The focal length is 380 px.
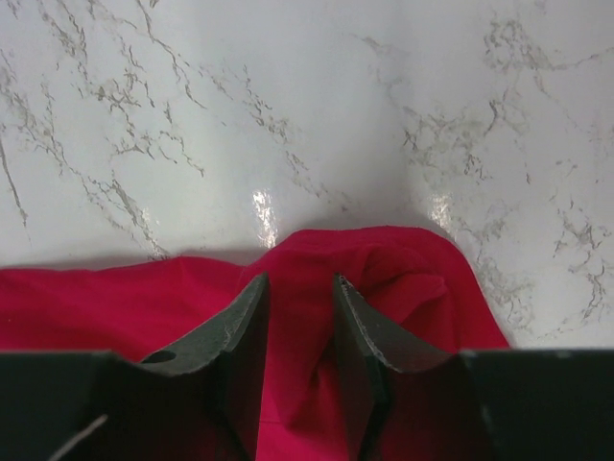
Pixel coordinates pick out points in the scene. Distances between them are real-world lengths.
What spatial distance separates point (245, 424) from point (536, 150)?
0.154 metres

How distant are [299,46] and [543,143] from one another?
0.113m

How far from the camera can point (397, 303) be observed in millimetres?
160

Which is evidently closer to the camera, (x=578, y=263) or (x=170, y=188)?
(x=578, y=263)

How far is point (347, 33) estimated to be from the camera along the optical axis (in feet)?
0.530

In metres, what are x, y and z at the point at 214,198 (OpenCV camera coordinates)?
(-0.048, -0.017, 0.197)

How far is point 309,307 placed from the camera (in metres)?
0.161

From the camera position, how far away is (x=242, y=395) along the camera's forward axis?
0.259ft

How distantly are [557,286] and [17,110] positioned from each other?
11.66 inches

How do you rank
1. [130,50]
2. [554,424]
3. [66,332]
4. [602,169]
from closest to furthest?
[554,424]
[602,169]
[130,50]
[66,332]

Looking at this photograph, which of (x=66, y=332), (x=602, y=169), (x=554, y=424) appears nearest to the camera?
(x=554, y=424)

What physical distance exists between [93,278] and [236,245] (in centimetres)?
8.7

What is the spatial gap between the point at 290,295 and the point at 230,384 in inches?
3.81

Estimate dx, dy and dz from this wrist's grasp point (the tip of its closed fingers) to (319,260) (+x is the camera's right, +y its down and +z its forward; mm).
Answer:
(8, -8, 15)

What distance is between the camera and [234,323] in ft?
0.314

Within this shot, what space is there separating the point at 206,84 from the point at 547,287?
0.187 meters

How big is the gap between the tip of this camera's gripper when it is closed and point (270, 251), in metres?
0.037

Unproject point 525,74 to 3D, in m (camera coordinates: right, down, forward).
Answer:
(0.089, -0.064, 0.151)

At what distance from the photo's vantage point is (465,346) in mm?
170

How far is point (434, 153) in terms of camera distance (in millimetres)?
166

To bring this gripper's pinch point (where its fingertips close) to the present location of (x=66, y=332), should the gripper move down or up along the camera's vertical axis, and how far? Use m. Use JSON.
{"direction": "down", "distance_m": 0.040}

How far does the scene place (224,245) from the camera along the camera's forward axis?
20.3cm

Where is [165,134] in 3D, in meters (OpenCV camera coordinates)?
(-0.072, -0.050, 0.194)

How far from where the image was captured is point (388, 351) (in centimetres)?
7.6

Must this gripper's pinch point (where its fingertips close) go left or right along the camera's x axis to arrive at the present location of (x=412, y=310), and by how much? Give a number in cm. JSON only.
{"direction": "right", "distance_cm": 4.7}

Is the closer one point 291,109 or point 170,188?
point 291,109
